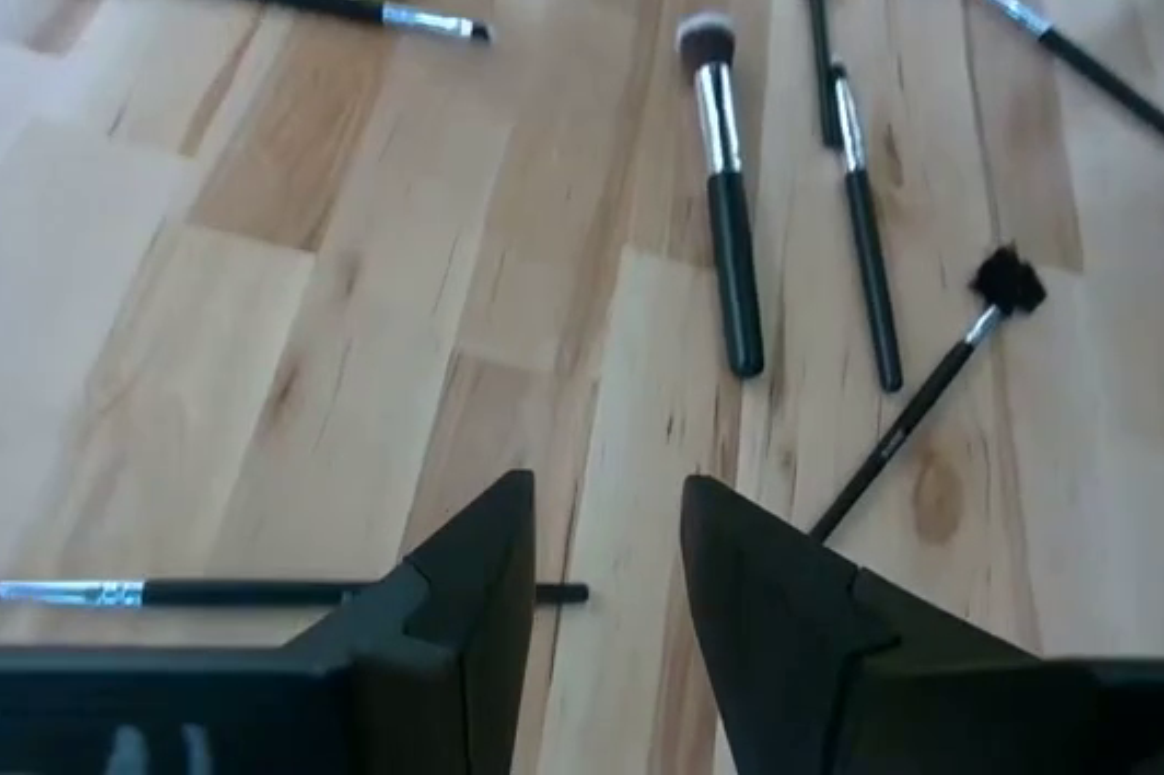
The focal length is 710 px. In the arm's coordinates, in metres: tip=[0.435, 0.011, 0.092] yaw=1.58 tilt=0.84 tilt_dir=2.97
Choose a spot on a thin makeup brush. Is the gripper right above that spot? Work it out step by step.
Thin makeup brush: at (1007, 285)
Where the gripper would land: (535, 606)
Error right in the picture ≈ 0.166 m
Error up in the picture ≈ 0.112 m
Picture right, in the arm's axes = (cos(yaw), sin(yaw)) = (cos(1.58), sin(1.58)) = (-0.009, 1.000)
Picture up, in the arm's axes = (-sin(yaw), cos(yaw)) = (-1.000, -0.009)
Move = error right * picture right + error up * picture up = 0.166 * (-0.009, 1.000) + 0.112 * (-1.000, -0.009) = (-0.113, 0.165) m
Goal = tip + move = (0.435, 0.011) + (-0.113, 0.165) = (0.322, 0.176) m
Length of the move = sqrt((-0.113)^2 + 0.165^2) = 0.200 m
Lined up (within 0.02 m)? 0.200 >= 0.02, so no
